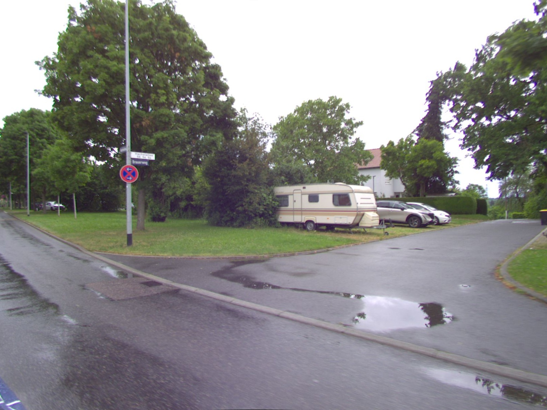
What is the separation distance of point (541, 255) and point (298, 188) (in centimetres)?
1103

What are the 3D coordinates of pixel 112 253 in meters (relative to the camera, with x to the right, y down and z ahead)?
(-5.11, 1.49, 10.57)

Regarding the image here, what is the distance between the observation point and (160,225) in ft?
70.4

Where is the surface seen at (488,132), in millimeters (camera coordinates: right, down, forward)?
(19309, -6363, 31775)

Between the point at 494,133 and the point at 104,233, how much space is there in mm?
32785

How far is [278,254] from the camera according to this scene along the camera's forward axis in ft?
33.7

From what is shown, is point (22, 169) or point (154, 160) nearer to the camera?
point (154, 160)

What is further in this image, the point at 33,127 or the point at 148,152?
the point at 33,127

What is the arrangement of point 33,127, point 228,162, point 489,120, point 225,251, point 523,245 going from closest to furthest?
point 225,251 < point 523,245 < point 228,162 < point 33,127 < point 489,120

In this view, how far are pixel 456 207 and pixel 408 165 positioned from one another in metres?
5.89

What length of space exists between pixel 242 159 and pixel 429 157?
2498 centimetres

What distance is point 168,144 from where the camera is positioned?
508 inches

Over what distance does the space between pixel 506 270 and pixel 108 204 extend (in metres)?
53.4

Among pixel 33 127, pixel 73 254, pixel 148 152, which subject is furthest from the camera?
pixel 33 127

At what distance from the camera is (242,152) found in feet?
61.2

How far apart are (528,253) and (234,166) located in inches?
551

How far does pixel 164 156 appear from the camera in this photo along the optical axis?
1314 cm

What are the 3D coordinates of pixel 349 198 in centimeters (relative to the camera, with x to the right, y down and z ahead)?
(356, -30, 1634)

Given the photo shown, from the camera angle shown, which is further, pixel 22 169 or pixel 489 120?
pixel 489 120

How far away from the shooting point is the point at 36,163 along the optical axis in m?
35.7

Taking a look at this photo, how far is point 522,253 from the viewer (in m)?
9.56

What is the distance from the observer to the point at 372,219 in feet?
53.2

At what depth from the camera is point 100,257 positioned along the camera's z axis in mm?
10019
